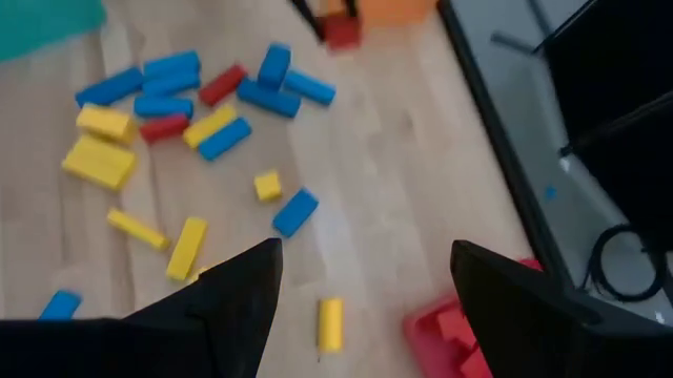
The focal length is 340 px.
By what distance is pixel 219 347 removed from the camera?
6.1 centimetres

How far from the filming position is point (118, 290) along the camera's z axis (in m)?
0.418

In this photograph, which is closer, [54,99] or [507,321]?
[507,321]

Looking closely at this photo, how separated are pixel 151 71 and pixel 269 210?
262mm

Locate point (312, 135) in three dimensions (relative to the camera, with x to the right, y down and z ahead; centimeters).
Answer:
(-3.6, -8.1, 50.2)

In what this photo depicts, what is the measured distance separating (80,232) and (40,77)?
9.30 inches

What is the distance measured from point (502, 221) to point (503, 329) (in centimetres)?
47.1

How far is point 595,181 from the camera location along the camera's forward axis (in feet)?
4.947

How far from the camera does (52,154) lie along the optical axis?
0.449 m

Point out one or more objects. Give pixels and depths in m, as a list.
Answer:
- red tray [428, 342]: 0.435 m

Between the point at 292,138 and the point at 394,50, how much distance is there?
23.0 centimetres

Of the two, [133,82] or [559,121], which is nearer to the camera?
[133,82]

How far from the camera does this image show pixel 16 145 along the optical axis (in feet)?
1.463

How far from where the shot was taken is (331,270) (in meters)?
0.456

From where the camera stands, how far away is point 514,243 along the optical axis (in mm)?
497

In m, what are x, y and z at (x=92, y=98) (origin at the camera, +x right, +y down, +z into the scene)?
(-0.336, -0.127, 0.460)

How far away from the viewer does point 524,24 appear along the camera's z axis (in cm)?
174.2
